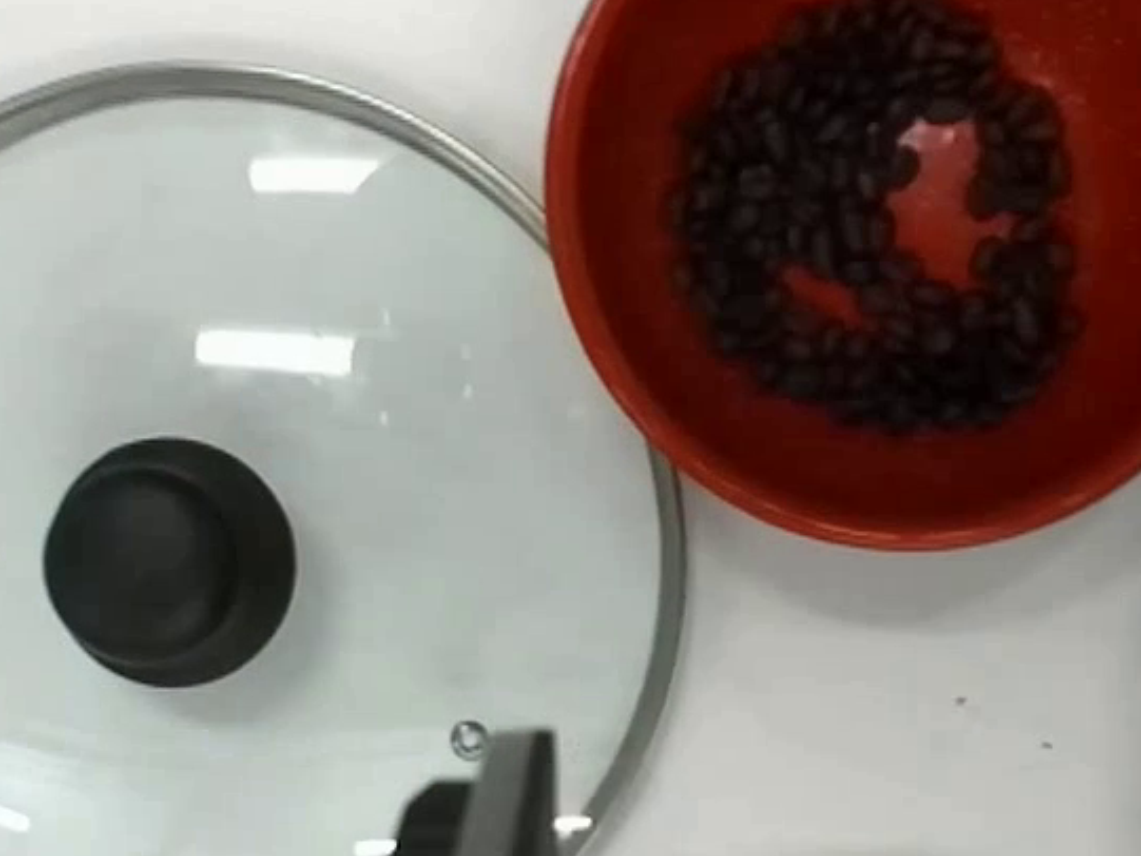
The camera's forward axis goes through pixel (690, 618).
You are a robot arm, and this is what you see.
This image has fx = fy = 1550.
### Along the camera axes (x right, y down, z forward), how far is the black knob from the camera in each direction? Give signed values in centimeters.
-11.5, -1.6, 34.7

